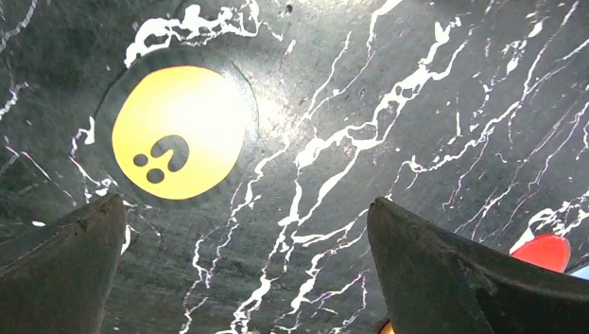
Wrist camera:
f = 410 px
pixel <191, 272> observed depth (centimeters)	25.7
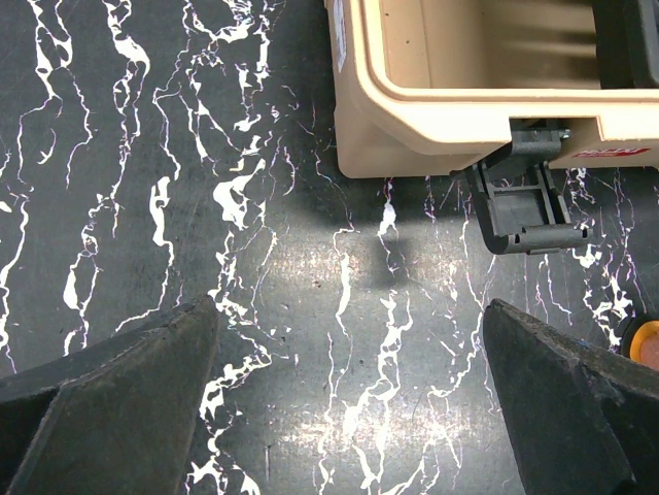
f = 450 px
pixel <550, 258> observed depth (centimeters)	38.5
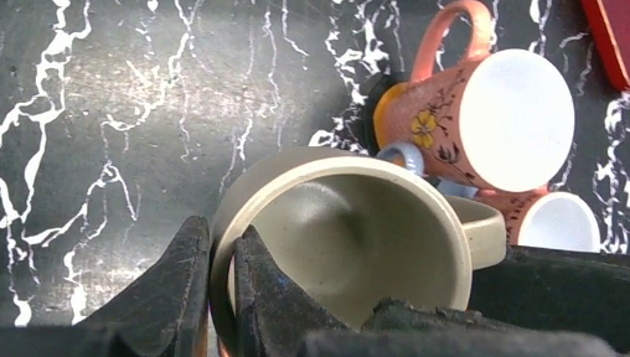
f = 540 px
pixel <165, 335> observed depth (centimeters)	7.3
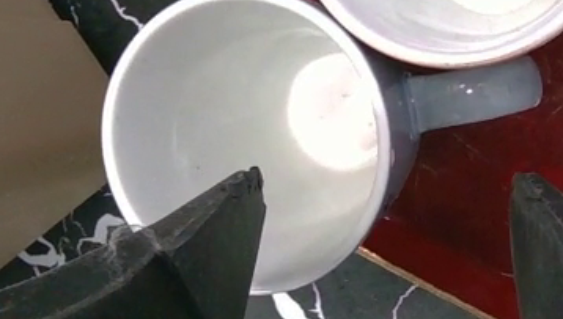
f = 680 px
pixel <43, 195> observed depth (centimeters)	22.6
